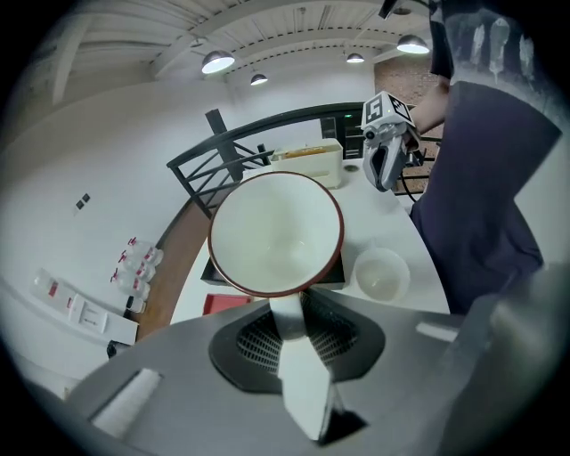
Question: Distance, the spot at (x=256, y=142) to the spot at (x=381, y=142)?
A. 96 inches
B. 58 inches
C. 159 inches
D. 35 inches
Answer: C.

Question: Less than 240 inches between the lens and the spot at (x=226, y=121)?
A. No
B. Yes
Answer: B.

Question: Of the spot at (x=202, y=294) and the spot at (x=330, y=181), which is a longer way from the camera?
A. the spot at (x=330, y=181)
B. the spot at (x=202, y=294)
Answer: A.

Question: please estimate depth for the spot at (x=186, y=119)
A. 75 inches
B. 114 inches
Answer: A.

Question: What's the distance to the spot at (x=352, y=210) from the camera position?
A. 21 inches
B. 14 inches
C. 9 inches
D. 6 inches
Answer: B.

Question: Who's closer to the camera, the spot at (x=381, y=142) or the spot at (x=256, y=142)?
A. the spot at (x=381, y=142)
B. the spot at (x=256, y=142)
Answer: A.

